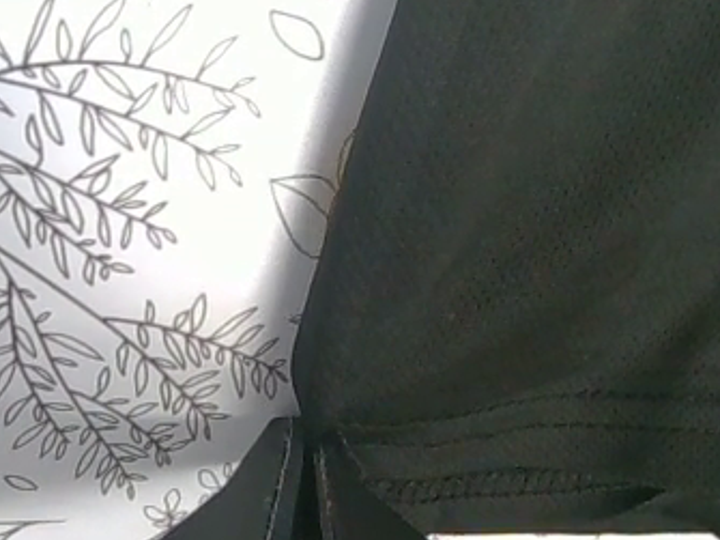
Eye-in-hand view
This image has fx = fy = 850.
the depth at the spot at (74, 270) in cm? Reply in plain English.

About 11.9 cm from the camera.

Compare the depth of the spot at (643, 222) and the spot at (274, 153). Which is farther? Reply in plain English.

The spot at (643, 222) is deeper.

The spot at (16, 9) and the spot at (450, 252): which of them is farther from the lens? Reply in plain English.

Probably the spot at (450, 252).

